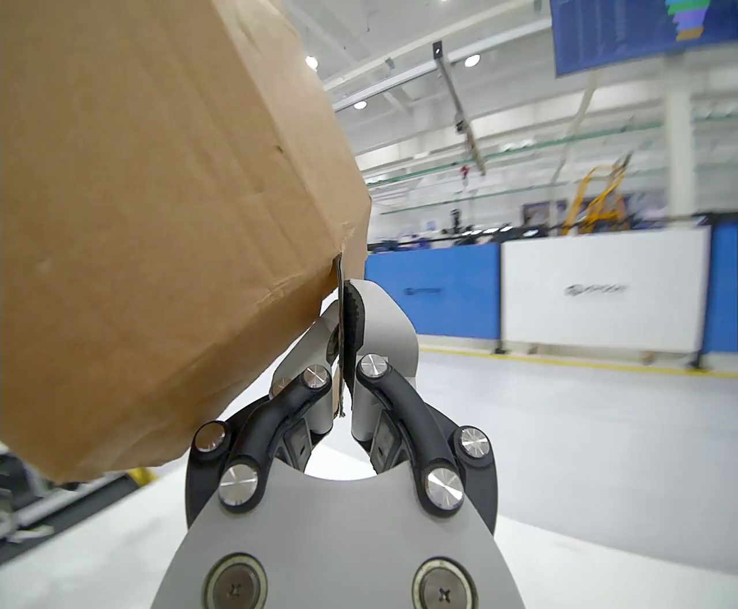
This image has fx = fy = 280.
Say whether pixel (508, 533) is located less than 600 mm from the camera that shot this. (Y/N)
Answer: Y
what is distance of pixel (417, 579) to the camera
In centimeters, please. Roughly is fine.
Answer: 5 cm
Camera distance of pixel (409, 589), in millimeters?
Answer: 47 mm
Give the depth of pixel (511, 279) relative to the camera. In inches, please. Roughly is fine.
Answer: 94 in
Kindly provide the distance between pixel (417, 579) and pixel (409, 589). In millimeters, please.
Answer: 2 mm
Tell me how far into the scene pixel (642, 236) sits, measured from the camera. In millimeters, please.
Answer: 1915 mm
